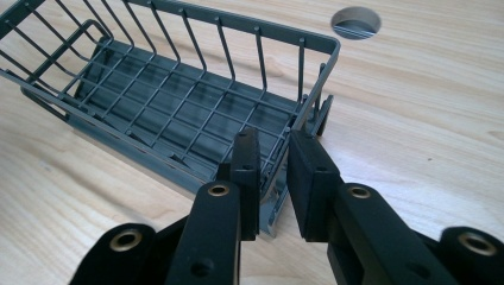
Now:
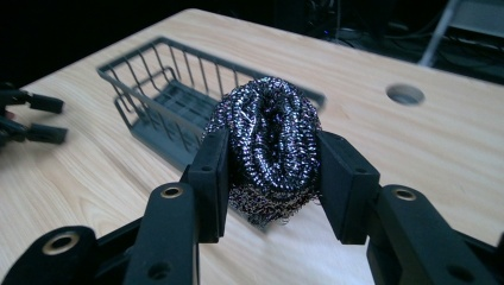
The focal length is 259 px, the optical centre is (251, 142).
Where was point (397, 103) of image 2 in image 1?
[346, 39]
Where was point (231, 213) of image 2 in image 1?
hidden
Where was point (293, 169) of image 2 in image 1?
moved
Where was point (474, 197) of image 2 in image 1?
[443, 166]
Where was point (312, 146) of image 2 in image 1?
moved
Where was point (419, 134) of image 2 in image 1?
[374, 83]
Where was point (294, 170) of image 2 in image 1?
moved
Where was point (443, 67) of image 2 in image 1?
out of view
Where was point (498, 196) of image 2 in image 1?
[471, 158]
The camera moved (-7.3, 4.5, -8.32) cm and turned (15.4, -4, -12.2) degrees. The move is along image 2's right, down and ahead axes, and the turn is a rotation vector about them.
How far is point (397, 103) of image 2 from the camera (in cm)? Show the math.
Match in image 1: (346, 39)
Lens distortion: small
Corrected for the turn = (346, 39) rotated by (-15.4, 4, 12.2) degrees = (373, 134)
Parallax in y = 134 - 103 = 31 px
Pixels from centre = 134 - 142 = -8 px
Depth = (focal length * move down - pixels from centre * move ahead) / parallax = (259 * 4.5 - (-8) * (-8.32)) / 31 = (1165.5 - 66.56) / 31 = 1098.94 / 31 = 35.4 cm
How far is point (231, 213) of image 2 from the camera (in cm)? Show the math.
Match in image 1: hidden, so can't triangulate
Estimated depth ~ 26.2 cm
